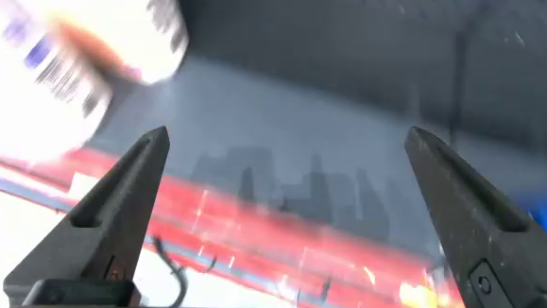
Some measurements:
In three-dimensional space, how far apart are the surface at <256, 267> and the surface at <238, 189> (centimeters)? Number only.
7.1
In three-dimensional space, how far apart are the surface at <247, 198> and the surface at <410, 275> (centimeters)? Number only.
15.4
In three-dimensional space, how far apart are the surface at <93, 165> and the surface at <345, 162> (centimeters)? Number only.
24.4
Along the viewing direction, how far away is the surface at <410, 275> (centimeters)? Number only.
27.3
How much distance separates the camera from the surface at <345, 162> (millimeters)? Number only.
305
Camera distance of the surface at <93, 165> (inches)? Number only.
11.6
